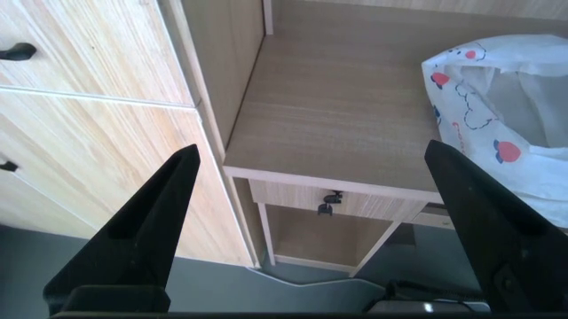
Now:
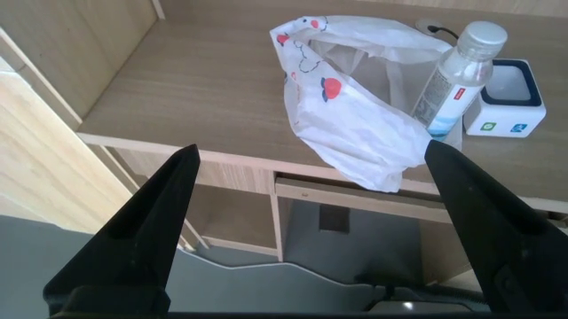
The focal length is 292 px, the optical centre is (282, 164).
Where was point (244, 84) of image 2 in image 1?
[384, 108]
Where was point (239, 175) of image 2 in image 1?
[382, 204]
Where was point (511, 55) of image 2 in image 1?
out of view
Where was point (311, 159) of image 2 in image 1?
hidden
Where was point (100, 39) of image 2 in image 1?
[238, 62]
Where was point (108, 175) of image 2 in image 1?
[223, 204]
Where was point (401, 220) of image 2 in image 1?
hidden
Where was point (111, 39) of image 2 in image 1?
[242, 61]
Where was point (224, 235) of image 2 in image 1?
[297, 253]
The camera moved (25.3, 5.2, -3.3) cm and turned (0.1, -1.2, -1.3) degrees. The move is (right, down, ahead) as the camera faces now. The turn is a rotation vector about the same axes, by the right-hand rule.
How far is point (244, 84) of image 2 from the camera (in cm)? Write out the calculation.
In image 1: (384, 108)
Lens distortion: small
Corrected for the turn = (384, 108) rotated by (-0.1, 1.2, 1.3) degrees = (392, 111)
Shift in x = 392 - 244 = 148 px
Pixels from centre = 392 - 282 = 110 px
Depth = (focal length × move right - pixels from centre × move ahead) / shift = (292 × 25.3 - 110 × (-3.3)) / 148 = (7387.6 - (-363)) / 148 = 7750.6 / 148 = 52.4 cm
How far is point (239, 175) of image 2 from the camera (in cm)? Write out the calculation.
In image 1: (382, 204)
Lens distortion: small
Corrected for the turn = (382, 204) rotated by (-0.1, 1.2, 1.3) degrees = (388, 207)
Shift in x = 388 - 239 = 149 px
Pixels from centre = 388 - 282 = 106 px
Depth = (focal length × move right - pixels from centre × move ahead) / shift = (292 × 25.3 - 106 × (-3.3)) / 149 = (7387.6 - (-349.8)) / 149 = 7737.4 / 149 = 51.9 cm
